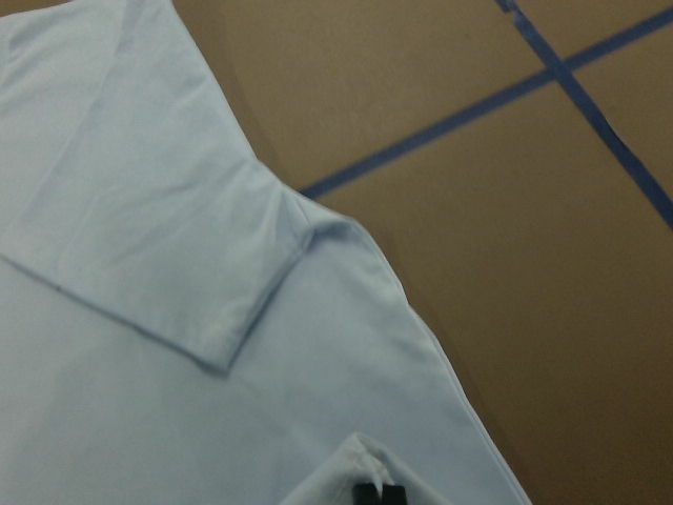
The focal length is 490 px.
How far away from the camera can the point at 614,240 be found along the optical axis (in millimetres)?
261

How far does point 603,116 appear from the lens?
0.285m

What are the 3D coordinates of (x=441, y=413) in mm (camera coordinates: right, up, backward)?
(52, -83, -247)

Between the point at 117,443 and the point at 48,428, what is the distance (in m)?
0.044

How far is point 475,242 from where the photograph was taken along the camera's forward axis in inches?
10.75

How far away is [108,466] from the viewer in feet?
0.865

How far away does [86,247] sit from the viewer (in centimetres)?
30.9

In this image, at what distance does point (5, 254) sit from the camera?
318mm

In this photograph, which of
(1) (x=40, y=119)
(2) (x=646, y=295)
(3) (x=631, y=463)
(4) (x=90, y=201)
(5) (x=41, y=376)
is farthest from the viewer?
(1) (x=40, y=119)

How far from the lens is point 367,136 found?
306 mm

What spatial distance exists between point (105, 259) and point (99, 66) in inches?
6.07

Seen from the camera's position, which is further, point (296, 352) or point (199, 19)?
point (199, 19)

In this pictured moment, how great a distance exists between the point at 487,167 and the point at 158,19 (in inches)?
10.39

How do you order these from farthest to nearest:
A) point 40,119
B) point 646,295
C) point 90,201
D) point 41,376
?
point 40,119
point 90,201
point 41,376
point 646,295

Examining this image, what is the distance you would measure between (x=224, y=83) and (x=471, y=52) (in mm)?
167

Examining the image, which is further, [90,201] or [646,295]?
[90,201]

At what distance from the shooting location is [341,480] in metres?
0.174

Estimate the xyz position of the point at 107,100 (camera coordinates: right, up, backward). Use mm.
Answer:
(-164, 107, -346)

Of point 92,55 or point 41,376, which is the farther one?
point 92,55

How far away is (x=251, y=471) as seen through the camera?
0.827 feet

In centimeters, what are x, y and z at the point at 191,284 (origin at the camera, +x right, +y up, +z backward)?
(-8.7, -2.0, -29.0)

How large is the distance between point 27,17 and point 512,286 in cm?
42.1

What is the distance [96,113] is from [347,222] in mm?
204
